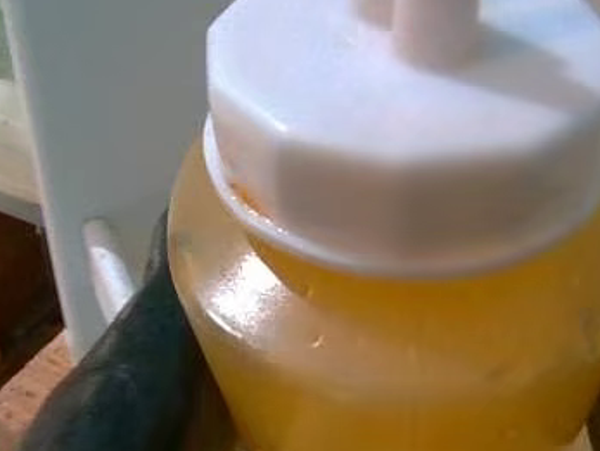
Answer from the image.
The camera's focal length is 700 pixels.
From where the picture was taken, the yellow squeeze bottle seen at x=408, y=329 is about 0.06 metres away.
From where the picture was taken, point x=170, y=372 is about 0.06 metres away.
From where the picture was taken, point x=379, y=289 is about 0.06 metres away.
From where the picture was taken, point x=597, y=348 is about 0.06 metres away.
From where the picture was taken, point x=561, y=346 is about 0.06 metres away.
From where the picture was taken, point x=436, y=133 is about 0.05 metres away.
